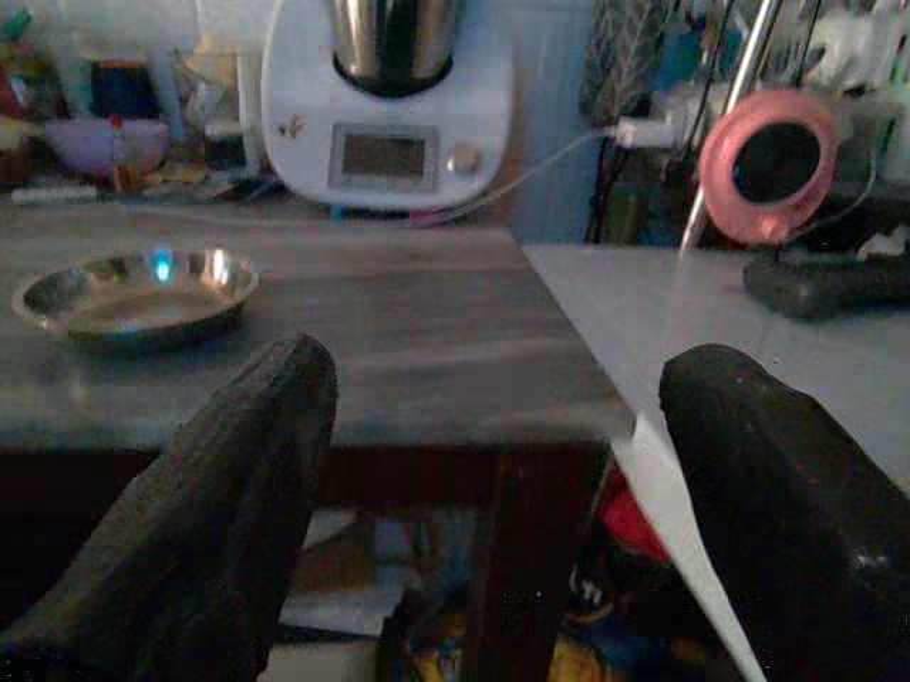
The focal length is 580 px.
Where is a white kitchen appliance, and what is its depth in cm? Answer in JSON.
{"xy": [346, 145], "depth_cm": 64.6}
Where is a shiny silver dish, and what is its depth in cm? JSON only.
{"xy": [157, 299], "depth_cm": 40.4}
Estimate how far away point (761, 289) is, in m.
0.483
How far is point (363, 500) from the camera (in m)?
0.334
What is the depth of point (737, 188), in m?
0.572
